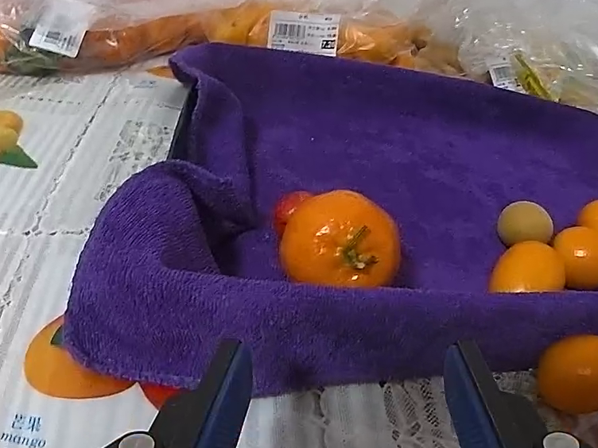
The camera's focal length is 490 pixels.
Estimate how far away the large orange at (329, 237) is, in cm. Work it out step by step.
Actual size ≈ 4.2 cm
Edge pixels: (281, 236), (399, 240)
Size in the image = √((399 - 281)² + (240 - 236)²) = 118 px
Distance from the camera = focal length · actual size / size in the image = 490 · 4.2 / 118 = 17.4 cm
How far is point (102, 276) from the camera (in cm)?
14.2
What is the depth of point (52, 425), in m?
0.13
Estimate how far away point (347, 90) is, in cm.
30.9
